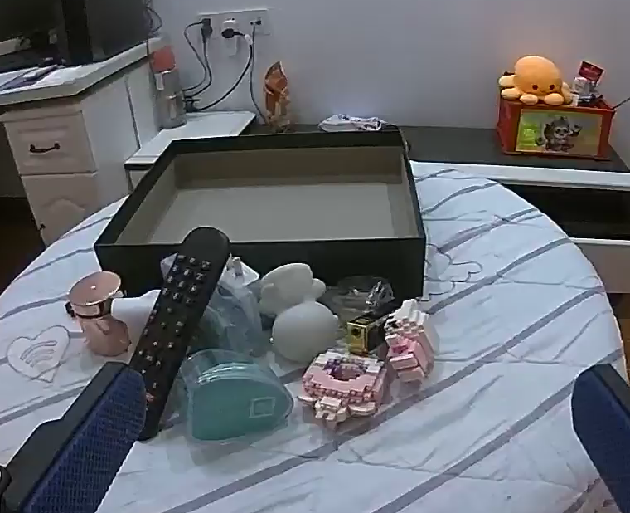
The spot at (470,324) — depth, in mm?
381

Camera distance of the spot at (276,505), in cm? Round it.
27

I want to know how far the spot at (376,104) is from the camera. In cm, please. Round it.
159

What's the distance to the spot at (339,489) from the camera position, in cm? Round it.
27

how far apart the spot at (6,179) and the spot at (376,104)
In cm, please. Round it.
174

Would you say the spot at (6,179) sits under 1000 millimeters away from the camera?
No

